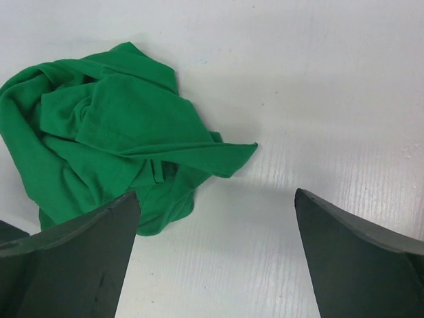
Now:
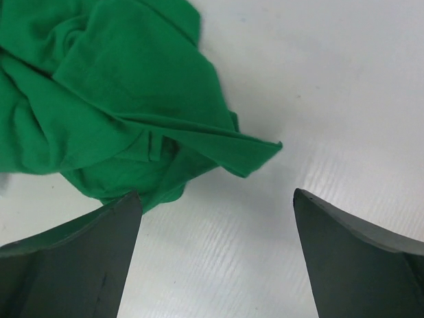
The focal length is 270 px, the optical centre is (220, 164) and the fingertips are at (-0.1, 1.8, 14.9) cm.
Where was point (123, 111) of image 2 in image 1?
[125, 149]
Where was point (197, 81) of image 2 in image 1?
[177, 115]
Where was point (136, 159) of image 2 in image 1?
[147, 184]
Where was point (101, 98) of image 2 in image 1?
[109, 145]
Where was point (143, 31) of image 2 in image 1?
[130, 92]
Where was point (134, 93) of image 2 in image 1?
[131, 135]
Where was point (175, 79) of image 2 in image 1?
[160, 118]
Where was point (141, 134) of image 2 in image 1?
[145, 163]
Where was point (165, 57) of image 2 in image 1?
[149, 105]
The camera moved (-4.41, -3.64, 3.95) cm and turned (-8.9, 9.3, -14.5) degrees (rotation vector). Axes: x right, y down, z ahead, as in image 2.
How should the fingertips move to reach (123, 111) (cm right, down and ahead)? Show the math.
Match in image 1: (125, 149)
Lens distortion: small
With the camera's turn undone = (125, 149) rotated by (8.9, -9.3, 14.5) degrees = (82, 72)
Shift in x = 82 - 123 = -41 px
Pixels from centre = 82 - 220 = -138 px
Depth = (focal length · move right - pixels from centre · move ahead) / shift = (270 · (-4.41) - (-138) · 3.95) / (-41) = (-1190.7 - (-545.1)) / (-41) = -645.6 / (-41) = 15.7 cm
Right of the camera = (x - centre x) · depth / focal length = (123 - 220) · 15.7 / 270 = -5.6 cm
Down from the camera = (y - centre y) · depth / focal length = (111 - 164) · 15.7 / 270 = -3.1 cm
Offset = (right, down, depth) - fingertips = (-5.6, -3.1, 15.7) - (-0.1, 1.8, 14.9) = (-5.5, -4.9, 0.8) cm
Would the fingertips close on that exact spot? no
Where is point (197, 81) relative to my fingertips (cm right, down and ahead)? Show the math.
Match in image 1: (177, 115)
Lens distortion: small
With the camera's turn undone = (177, 115) rotated by (8.9, -9.3, 14.5) degrees = (148, 52)
Shift in x = 148 - 197 = -49 px
Pixels from centre = 148 - 220 = -72 px
Depth = (focal length · move right - pixels from centre · move ahead) / shift = (270 · (-4.41) - (-72) · 3.95) / (-49) = (-1190.7 - (-284.4)) / (-49) = -906.3 / (-49) = 18.5 cm
Right of the camera = (x - centre x) · depth / focal length = (197 - 220) · 18.5 / 270 = -1.6 cm
Down from the camera = (y - centre y) · depth / focal length = (81 - 164) · 18.5 / 270 = -5.7 cm
Offset = (right, down, depth) - fingertips = (-1.6, -5.7, 18.5) - (-0.1, 1.8, 14.9) = (-1.5, -7.5, 3.6) cm
Would the fingertips close on that exact spot? no
